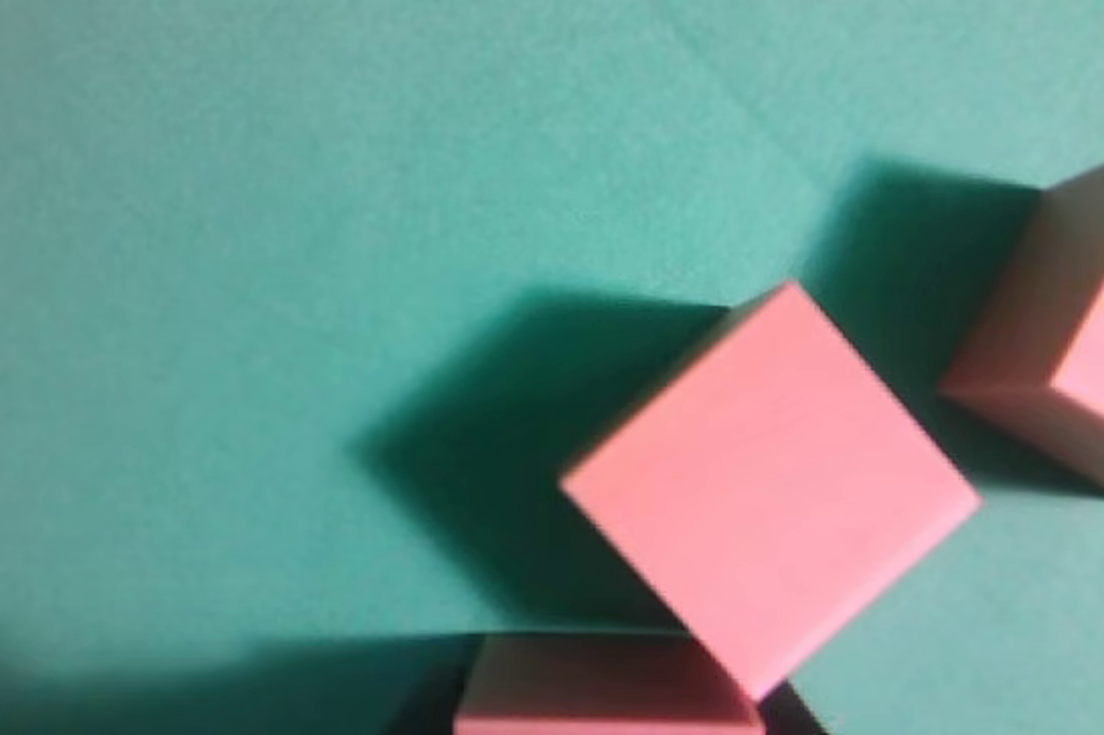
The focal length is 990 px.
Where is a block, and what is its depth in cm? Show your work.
Pixel: (770, 488)
Edges: (654, 588), (882, 385)
Size in the image = √((882 − 654)² + (588 − 385)²) = 305 px
Physical size ≈ 3.0 cm
Depth = focal length × physical size / size in the image = 990 × 3.0 / 305 = 9.7 cm
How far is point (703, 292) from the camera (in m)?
0.13
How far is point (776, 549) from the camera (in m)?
0.10
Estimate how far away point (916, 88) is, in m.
0.13
